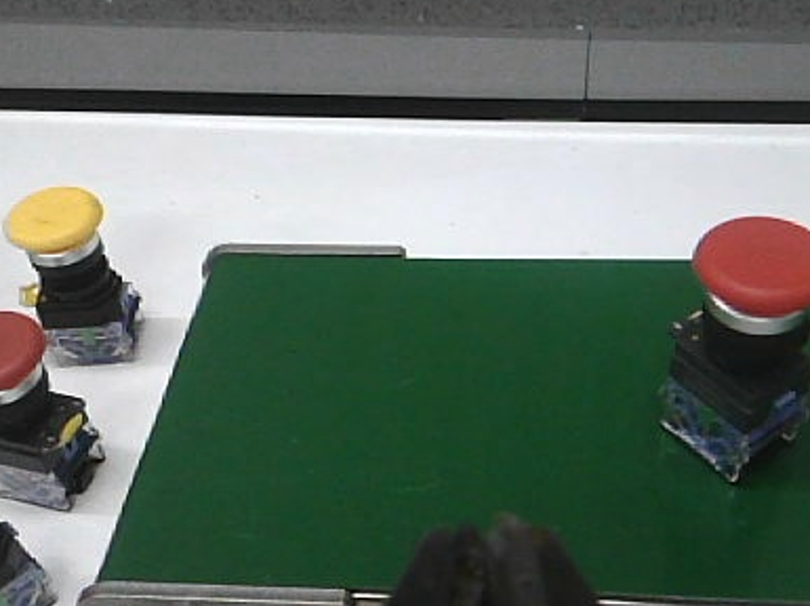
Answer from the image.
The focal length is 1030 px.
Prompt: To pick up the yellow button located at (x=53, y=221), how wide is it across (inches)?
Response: 1.4 inches.

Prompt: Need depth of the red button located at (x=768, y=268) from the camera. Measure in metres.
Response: 0.283 metres.

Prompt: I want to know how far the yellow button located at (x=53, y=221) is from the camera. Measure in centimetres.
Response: 41.1 centimetres.

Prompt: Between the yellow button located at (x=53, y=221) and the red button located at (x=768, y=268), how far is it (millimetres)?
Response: 281 millimetres.

